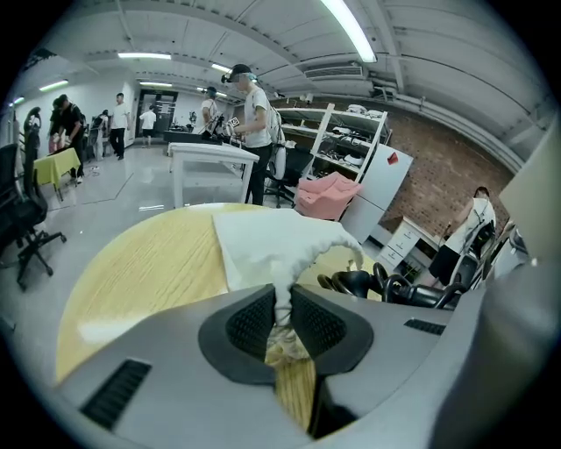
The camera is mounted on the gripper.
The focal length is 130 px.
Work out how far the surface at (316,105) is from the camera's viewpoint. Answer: Looks like 111.5 inches.
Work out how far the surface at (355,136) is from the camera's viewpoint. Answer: Looks like 73.9 inches.
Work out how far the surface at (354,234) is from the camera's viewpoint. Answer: Looks like 85.3 inches.
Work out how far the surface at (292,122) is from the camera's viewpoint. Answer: Looks like 128.0 inches.
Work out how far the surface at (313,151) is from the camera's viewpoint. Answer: Looks like 96.9 inches.
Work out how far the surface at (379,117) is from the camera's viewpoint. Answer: Looks like 58.6 inches.
